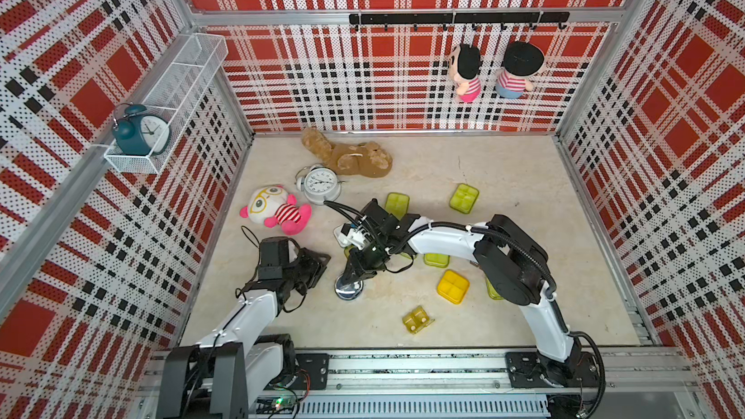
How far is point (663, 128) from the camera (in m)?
0.814
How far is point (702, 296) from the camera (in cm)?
72.1
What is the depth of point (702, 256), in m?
0.719
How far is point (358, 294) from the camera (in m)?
0.851
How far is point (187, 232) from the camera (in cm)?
92.0
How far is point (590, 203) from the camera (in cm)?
110.2
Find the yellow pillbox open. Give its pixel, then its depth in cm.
(453, 287), 86.5 cm
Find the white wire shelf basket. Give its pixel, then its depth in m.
(153, 134), 0.663 m
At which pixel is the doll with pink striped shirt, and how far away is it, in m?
(465, 67), 0.973 m
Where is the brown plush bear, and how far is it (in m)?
(367, 159), 1.035 m
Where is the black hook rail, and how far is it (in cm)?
(560, 17), 90.2 cm
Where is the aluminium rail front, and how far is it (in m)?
(674, 369), 0.762 m
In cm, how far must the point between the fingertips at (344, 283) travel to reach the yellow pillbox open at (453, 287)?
28.3
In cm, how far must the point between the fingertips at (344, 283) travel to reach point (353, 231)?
13.3
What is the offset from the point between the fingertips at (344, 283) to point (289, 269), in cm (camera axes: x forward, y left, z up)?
-8.4, 11.1, 6.2
